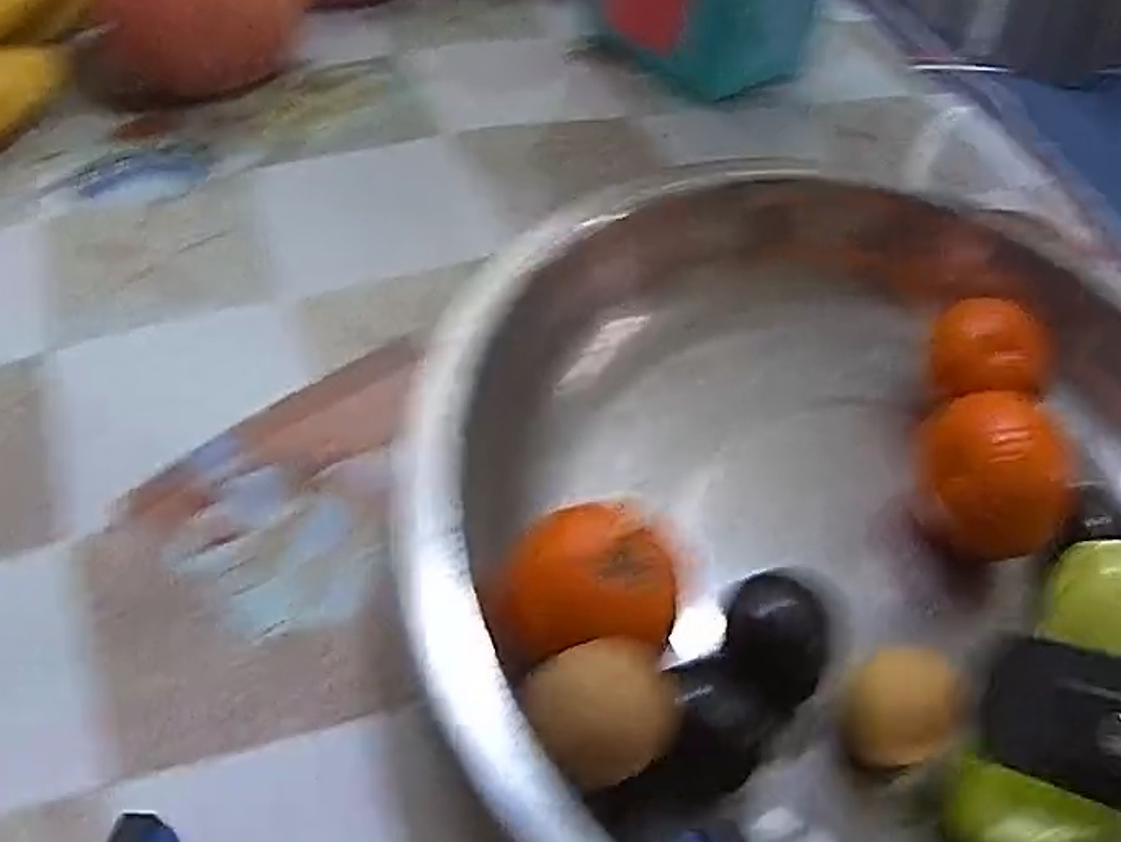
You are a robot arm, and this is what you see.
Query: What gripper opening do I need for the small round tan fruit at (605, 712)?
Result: 2.5 cm
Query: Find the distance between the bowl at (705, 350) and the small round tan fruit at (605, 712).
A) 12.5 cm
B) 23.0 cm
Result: A
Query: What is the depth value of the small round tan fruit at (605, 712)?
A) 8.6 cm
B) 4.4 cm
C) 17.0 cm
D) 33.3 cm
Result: C
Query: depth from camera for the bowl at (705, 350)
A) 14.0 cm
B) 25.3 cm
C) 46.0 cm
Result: B
